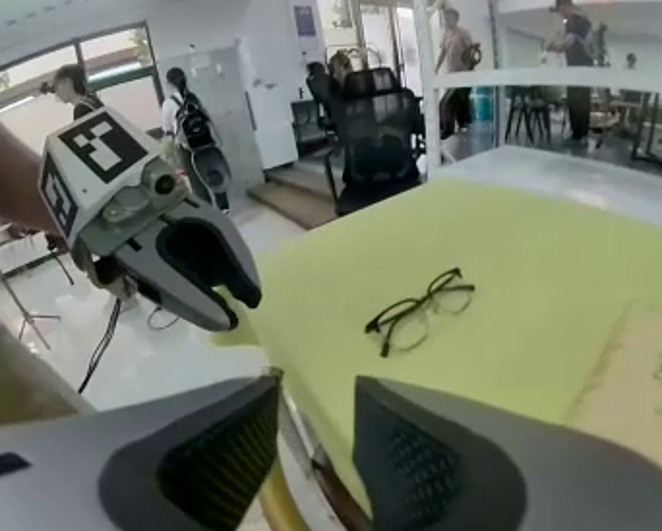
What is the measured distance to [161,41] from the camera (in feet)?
8.808

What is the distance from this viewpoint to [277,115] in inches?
140.36

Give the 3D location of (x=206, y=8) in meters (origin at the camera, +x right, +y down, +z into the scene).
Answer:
(-1.570, -3.270, 2.736)

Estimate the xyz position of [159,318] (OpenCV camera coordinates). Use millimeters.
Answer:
(-1080, 357, 1685)

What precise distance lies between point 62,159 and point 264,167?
3.818 metres

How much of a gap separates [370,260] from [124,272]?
12.86 inches

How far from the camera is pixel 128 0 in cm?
222.6

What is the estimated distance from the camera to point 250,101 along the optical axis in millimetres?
3310

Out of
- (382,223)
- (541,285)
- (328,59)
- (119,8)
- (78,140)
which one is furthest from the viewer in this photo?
(328,59)

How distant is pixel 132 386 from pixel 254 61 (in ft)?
12.922

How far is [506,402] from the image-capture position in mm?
217

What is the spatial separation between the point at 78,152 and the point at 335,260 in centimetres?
35.6

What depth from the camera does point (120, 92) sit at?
9.482 feet

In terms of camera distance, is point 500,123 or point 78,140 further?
point 500,123

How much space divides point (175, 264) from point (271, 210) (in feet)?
9.646

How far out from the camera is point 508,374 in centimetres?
23.8

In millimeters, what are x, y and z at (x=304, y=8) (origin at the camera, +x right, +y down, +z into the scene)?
(-335, -3788, 3396)

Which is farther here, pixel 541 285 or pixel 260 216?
pixel 260 216

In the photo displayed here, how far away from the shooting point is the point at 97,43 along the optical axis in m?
2.451

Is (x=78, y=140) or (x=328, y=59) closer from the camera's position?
(x=78, y=140)

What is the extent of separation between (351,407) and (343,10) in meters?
5.633

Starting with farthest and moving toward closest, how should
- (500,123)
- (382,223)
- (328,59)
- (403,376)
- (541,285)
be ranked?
(328,59), (500,123), (382,223), (541,285), (403,376)

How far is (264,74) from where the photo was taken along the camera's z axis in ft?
11.245
